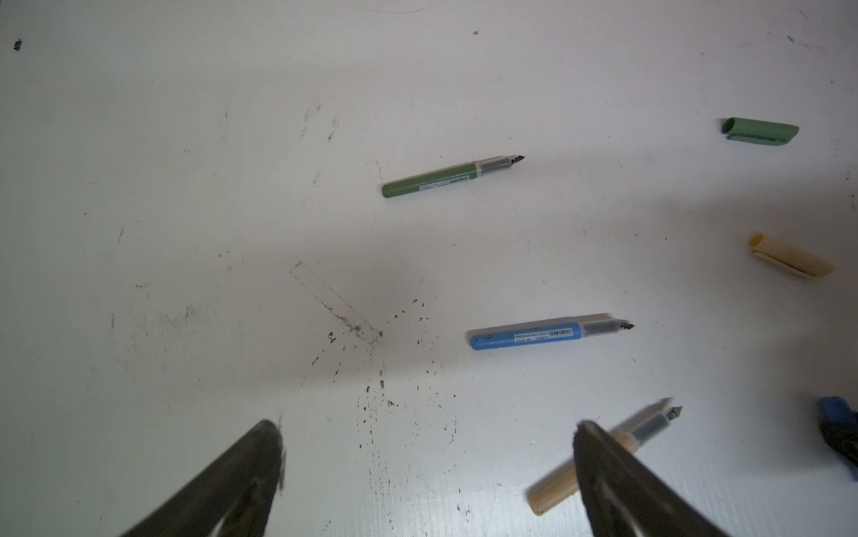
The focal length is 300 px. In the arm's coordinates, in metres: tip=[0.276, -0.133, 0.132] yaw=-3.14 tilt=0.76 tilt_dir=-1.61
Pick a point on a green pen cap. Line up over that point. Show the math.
Green pen cap: pixel (761, 131)
Where the gripper would land: (417, 399)
Error right in the picture: about 0.299 m
Error up in the picture: about 0.205 m
Picture right, in the arm's axes = (cos(yaw), sin(yaw)) = (cos(-3.14), sin(-3.14)) = (-1.000, -0.002)
Picture up, in the arm's axes = (-sin(yaw), cos(yaw)) = (0.002, -1.000)
Move = error right * picture right + error up * picture up = 0.299 * (-1.000, -0.002) + 0.205 * (0.002, -1.000) = (-0.299, -0.206) m
Target = tip + move = (0.276, -0.133) + (-0.299, -0.206) = (-0.023, -0.339) m
Length of the move = sqrt((-0.299)^2 + (-0.206)^2) = 0.363 m
Lined up already (within 0.02 m)? 0.363 >= 0.02, so no
